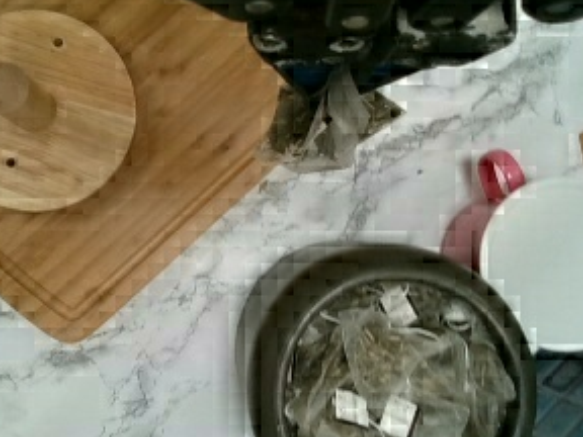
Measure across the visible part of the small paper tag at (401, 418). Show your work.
Physical size ~ 1.7 cm
Edges: (383, 412), (414, 423)
Apparent size = sqrt((414 - 383)**2 + (423 - 412)**2) = 33 px
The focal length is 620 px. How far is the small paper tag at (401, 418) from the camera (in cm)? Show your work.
Depth = focal length * physical size / apparent size = 620 * 1.7 / 33 = 31.9 cm
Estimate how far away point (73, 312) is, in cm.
45.8
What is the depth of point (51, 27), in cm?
44.5
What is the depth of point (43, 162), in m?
0.440
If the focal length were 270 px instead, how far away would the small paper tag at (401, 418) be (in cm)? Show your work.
Depth = focal length * physical size / apparent size = 270 * 1.7 / 33 = 13.9 cm
